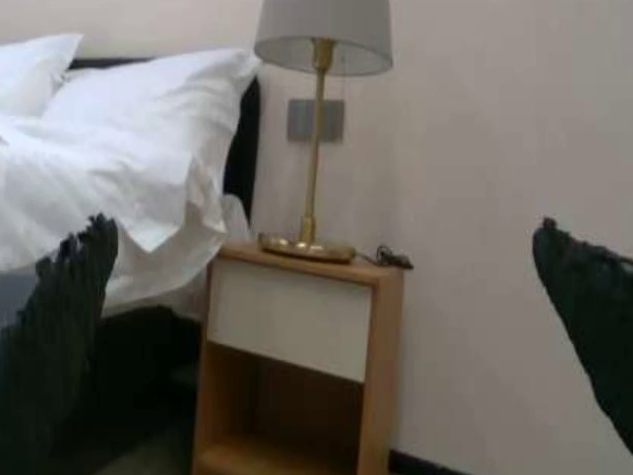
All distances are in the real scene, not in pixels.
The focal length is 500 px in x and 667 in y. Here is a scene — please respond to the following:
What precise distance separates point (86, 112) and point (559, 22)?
1.254 m

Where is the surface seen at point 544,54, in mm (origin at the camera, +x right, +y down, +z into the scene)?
(554, -337, 1250)

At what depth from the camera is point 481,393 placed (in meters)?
1.283

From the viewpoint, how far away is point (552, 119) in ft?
4.075

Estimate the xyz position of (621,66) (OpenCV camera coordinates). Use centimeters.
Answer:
(70.3, -29.7, 119.3)

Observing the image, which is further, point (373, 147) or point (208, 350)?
point (373, 147)

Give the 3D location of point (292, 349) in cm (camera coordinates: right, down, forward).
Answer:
(-5.3, 17.4, 102.2)

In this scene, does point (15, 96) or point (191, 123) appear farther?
point (15, 96)

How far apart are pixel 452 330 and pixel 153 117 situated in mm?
886

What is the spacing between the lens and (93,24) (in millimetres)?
1717

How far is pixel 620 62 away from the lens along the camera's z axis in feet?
3.919

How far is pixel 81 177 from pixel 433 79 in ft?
2.998

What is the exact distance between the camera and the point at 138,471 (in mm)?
1145

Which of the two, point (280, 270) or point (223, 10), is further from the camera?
point (223, 10)

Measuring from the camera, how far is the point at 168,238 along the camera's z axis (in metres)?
0.894

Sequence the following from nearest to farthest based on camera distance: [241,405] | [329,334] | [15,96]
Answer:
[329,334] < [241,405] < [15,96]

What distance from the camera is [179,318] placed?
123.5 cm

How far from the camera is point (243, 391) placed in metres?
1.273

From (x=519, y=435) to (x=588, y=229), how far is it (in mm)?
409

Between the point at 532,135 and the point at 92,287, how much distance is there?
1.305 meters

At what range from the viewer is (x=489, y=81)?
129.3cm

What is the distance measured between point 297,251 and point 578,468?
0.780 metres

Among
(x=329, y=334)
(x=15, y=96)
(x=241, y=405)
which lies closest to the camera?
(x=329, y=334)
